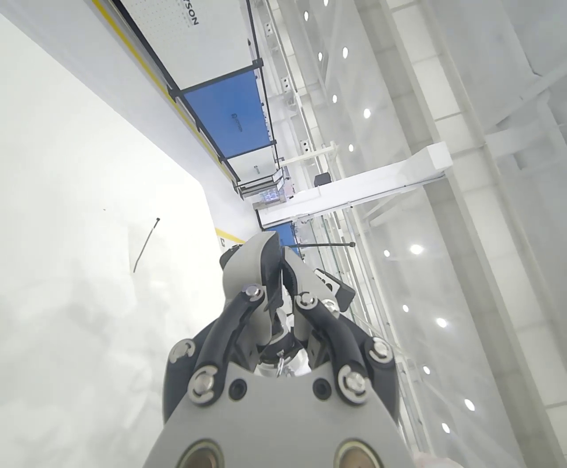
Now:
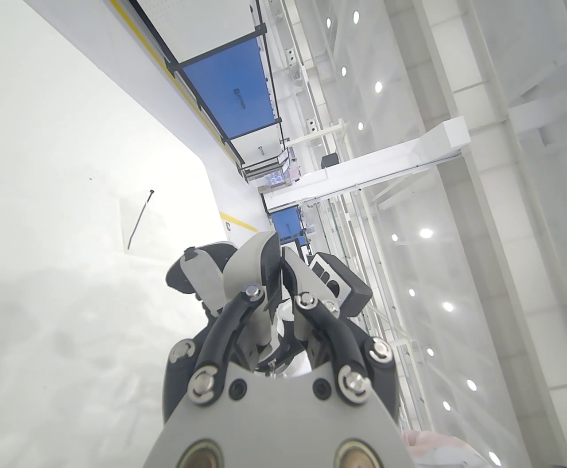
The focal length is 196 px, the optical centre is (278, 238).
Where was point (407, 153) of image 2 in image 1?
[395, 173]
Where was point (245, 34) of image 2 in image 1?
[243, 67]
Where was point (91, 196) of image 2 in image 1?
[105, 224]
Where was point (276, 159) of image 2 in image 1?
[271, 178]
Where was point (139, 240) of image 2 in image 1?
[143, 262]
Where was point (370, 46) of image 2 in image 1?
[358, 77]
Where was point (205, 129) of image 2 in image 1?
[204, 149]
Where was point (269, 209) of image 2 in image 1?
[264, 225]
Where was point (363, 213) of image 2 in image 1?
[356, 230]
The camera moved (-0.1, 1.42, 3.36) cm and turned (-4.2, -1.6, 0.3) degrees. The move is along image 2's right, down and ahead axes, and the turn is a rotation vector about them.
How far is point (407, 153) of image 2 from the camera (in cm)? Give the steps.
In image 1: (395, 173)
Lens distortion: small
Without the rotation = (395, 173) rotated by (4.2, 1.6, -0.3) degrees = (406, 155)
Disparity in y = 155 - 153 = 2 px, too small to triangulate
Depth ≈ 279.1 cm
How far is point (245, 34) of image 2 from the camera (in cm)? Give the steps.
In image 1: (243, 67)
Lens distortion: small
Without the rotation = (243, 67) rotated by (4.2, 1.6, -0.3) degrees = (245, 41)
Disparity in y = 41 - 34 = 7 px, too small to triangulate
Depth ≈ 139.1 cm
